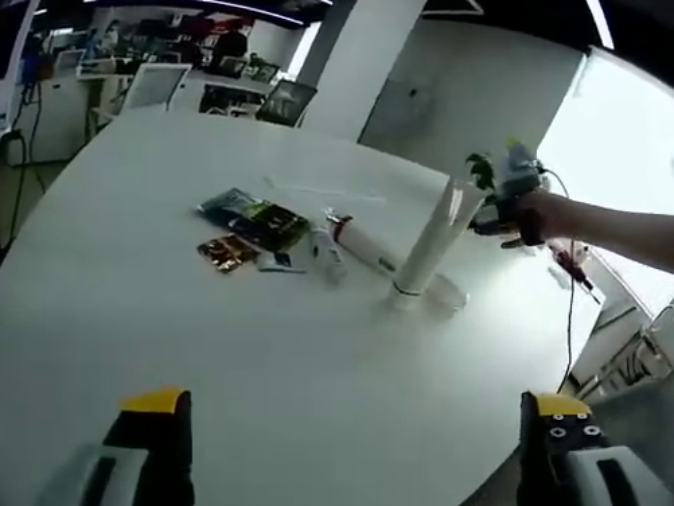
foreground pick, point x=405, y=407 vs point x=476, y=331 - Point x=405, y=407
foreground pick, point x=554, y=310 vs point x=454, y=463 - Point x=454, y=463
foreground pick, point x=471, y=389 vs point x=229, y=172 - Point x=471, y=389
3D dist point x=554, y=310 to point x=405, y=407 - 63.1 cm
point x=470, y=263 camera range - 59.5 cm
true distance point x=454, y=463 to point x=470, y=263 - 47.6 cm
